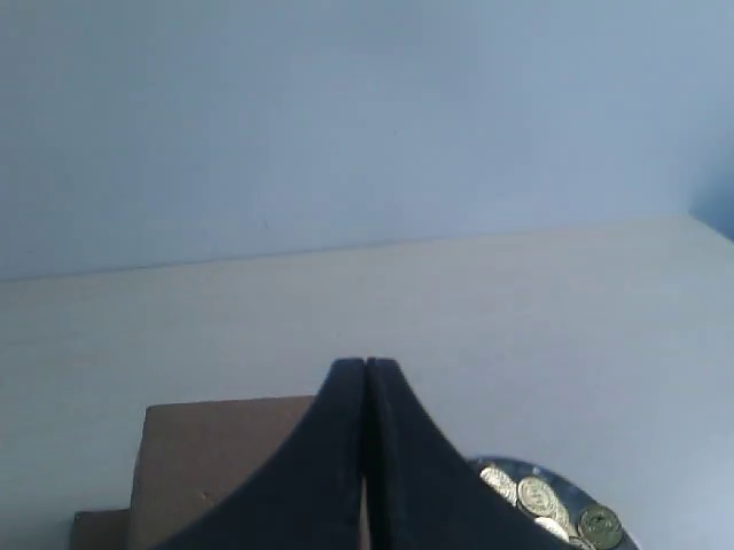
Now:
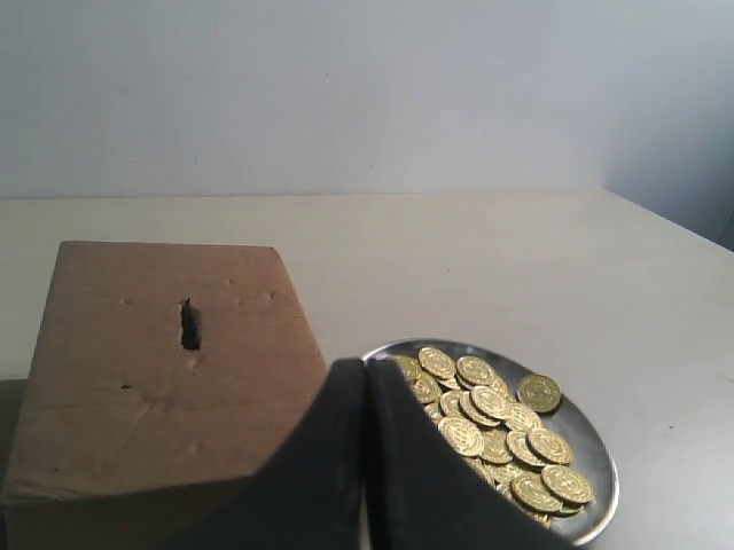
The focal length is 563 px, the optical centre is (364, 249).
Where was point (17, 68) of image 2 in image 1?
[102, 163]
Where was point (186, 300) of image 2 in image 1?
hidden
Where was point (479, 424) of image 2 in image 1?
out of view
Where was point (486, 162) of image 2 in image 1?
[560, 208]
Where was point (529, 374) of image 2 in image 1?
[591, 503]
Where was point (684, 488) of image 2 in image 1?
out of view
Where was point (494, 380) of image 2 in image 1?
[555, 510]
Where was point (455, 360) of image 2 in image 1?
[517, 483]
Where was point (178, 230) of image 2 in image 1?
[249, 308]
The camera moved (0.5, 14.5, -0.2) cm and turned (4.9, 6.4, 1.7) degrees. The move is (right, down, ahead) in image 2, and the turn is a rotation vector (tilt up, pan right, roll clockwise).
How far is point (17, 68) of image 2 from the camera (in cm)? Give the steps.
Same point in image 1: (102, 163)
Lens distortion: small
With the camera's turn undone = (102, 163) rotated by (-4.9, -6.4, -1.7) degrees = (22, 217)
Disparity in y = 217 − 68 = 149 px
Pixels from centre = 217 − 249 = -32 px
Depth = (focal length × move down − pixels from centre × move ahead) ÷ disparity = (563 × 14.5 − (-32) × (-0.2)) ÷ 149 = (8163.5 − 6.4) ÷ 149 = 8157.1 ÷ 149 = 54.7 cm
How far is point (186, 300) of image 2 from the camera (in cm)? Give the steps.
Same point in image 1: hidden, so can't triangulate
Estimated depth ≈ 31.7 cm
